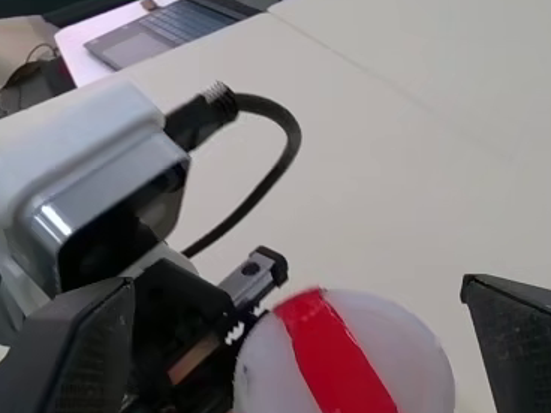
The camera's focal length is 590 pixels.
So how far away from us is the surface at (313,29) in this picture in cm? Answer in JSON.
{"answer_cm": 67.2}
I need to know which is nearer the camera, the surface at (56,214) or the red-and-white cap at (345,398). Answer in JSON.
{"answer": "red-and-white cap at (345,398)"}
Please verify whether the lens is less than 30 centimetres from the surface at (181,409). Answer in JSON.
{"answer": true}
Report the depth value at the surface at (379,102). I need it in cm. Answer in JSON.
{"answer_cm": 52.3}
